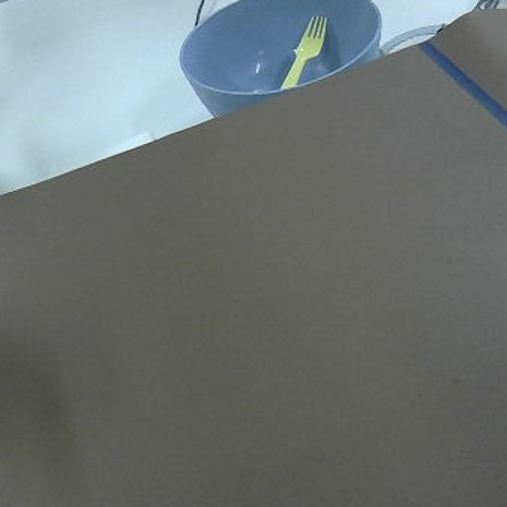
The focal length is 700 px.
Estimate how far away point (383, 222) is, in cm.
47.0
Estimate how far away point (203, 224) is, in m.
0.505
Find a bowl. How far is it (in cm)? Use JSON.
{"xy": [237, 54], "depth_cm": 72.5}
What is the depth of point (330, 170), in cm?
51.4
